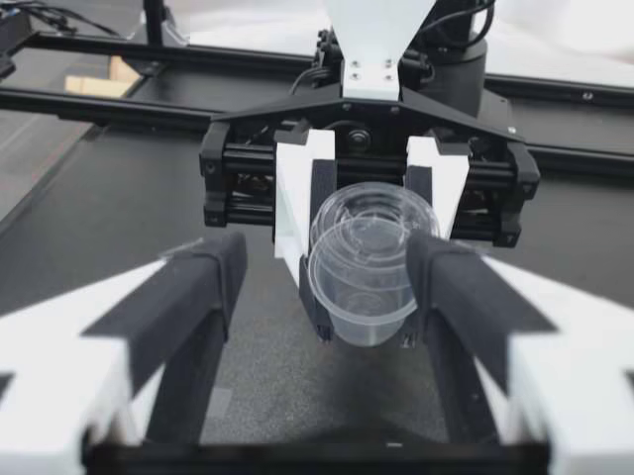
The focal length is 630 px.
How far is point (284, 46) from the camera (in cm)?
85.4
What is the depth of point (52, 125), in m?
0.672
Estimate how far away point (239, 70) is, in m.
0.811
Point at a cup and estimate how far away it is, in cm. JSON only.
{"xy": [366, 267], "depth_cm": 21.3}
